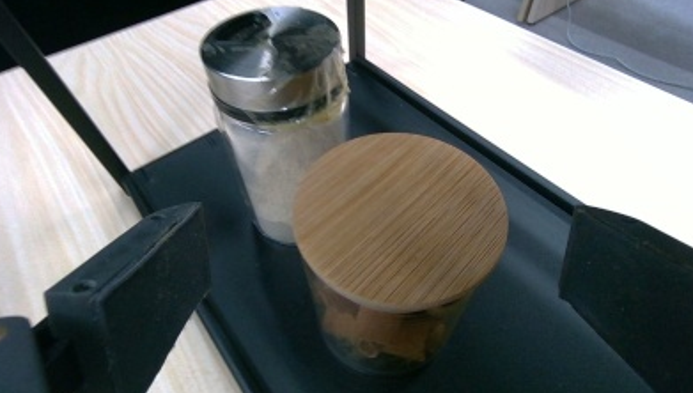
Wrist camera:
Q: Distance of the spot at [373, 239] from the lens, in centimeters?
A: about 16.0 cm
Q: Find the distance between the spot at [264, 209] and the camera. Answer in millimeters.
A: about 261 mm
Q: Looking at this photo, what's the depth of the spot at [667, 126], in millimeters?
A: about 350 mm
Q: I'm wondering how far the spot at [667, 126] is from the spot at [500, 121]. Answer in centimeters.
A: about 14.9 cm
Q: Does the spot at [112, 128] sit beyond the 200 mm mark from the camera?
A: yes
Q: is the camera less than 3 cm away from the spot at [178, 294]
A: no
